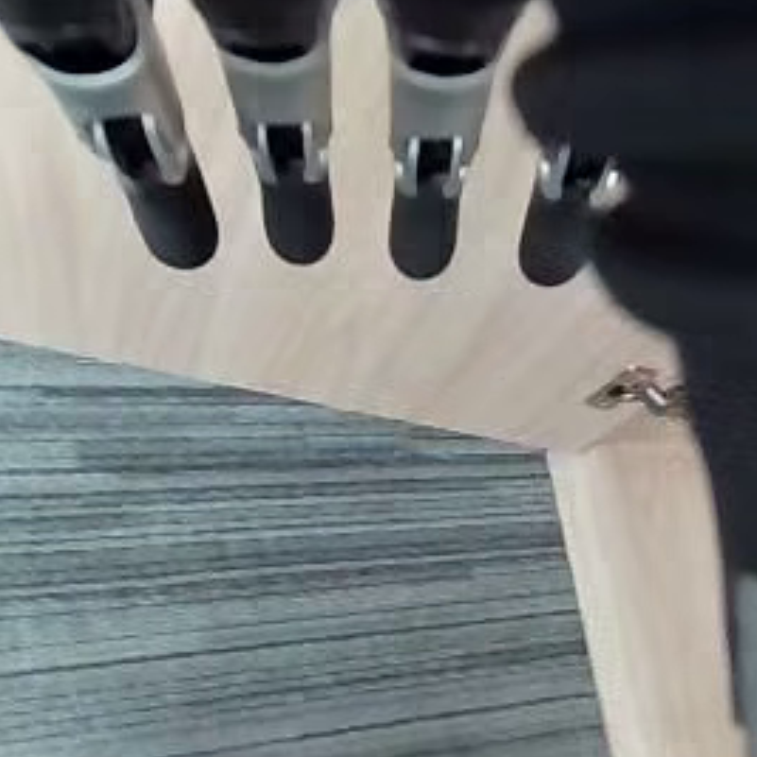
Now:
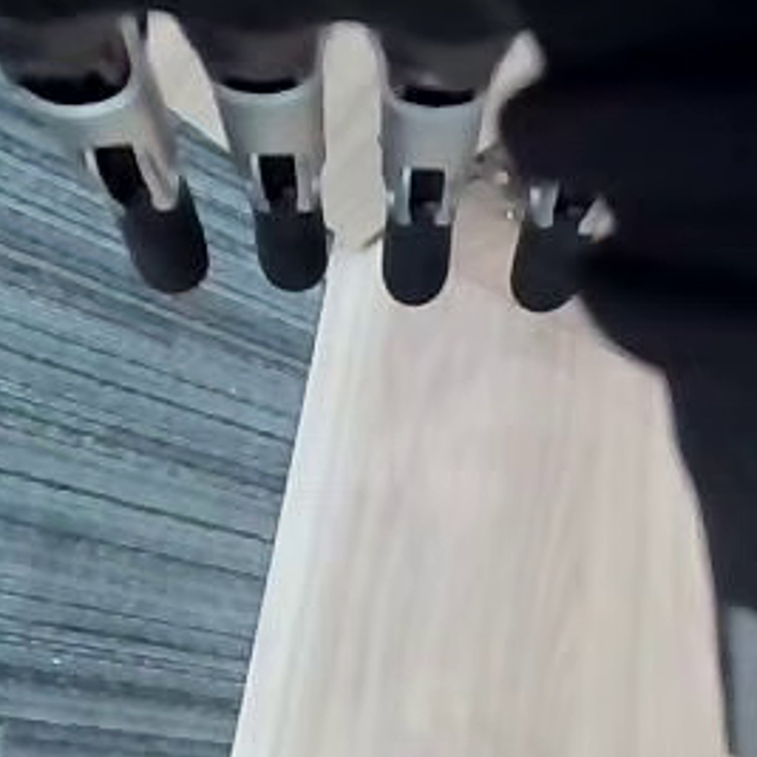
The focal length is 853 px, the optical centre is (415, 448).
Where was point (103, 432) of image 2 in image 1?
[456, 663]
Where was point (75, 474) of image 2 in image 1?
[453, 702]
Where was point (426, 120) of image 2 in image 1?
on the gripper
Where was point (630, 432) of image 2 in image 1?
out of view
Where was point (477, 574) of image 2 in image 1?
out of view
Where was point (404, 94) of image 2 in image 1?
on the gripper
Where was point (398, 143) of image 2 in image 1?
on the gripper
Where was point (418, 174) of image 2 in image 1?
on the gripper
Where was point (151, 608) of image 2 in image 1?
out of view
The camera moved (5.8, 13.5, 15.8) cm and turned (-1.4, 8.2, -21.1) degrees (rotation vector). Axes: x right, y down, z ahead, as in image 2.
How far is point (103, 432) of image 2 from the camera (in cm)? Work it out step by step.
Match in image 1: (456, 663)
Lens distortion: small
With the camera's turn undone = (456, 663) rotated by (1.4, -8.2, 21.1) degrees = (260, 621)
Parallax in y = 621 - 432 = 189 px
Pixels from centre = 621 - 448 = 173 px
Depth = (focal length * move down - pixels from centre * move ahead) / parallax = (853 * 13.5 - 173 * 15.8) / 189 = (11515.5 - 2733.4) / 189 = 8782.1 / 189 = 46.5 cm
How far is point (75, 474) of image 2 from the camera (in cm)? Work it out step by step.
Match in image 1: (453, 702)
Lens distortion: small
With the camera's turn undone = (453, 702) rotated by (1.4, -8.2, 21.1) degrees = (243, 657)
Parallax in y = 657 - 474 = 183 px
Pixels from centre = 657 - 448 = 209 px
Depth = (focal length * move down - pixels from centre * move ahead) / parallax = (853 * 13.5 - 209 * 15.8) / 183 = (11515.5 - 3302.2) / 183 = 8213.3 / 183 = 44.9 cm
